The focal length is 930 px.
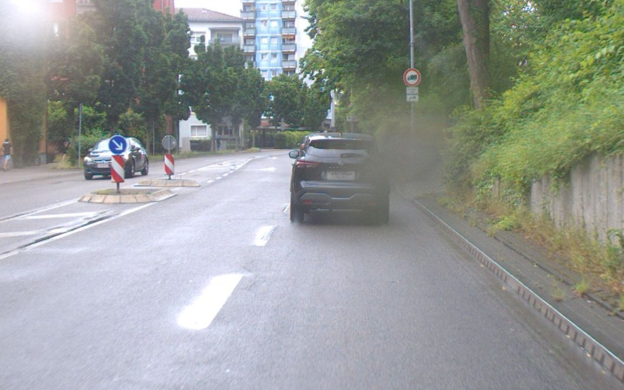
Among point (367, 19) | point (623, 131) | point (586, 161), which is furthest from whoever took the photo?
point (367, 19)

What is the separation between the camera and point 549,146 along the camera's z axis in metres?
11.5

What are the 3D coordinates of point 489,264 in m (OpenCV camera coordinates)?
(2.15, 0.80, 11.25)

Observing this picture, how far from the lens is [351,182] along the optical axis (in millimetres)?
16061

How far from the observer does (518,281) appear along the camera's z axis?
9.87 m

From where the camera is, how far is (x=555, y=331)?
24.4 feet

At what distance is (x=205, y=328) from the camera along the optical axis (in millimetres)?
7539

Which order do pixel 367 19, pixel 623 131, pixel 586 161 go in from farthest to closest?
pixel 367 19, pixel 586 161, pixel 623 131

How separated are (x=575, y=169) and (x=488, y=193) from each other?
6.27 metres

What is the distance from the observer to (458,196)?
59.9 feet

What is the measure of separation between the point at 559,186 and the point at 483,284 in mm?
2493

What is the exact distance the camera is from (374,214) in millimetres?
16309

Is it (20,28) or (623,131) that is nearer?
(623,131)

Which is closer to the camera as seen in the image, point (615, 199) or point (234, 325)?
point (234, 325)

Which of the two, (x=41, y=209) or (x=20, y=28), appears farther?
(x=20, y=28)

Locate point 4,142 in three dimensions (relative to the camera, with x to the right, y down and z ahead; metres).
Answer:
(-15.48, -2.57, 47.71)

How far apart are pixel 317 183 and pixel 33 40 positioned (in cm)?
3876

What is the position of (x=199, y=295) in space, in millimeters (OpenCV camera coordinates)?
(-1085, 914, 9108)

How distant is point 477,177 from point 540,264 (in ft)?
26.7

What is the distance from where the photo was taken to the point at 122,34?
185 feet

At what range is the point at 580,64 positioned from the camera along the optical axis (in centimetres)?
1333

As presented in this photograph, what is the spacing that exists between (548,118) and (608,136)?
436 centimetres

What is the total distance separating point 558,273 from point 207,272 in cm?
383
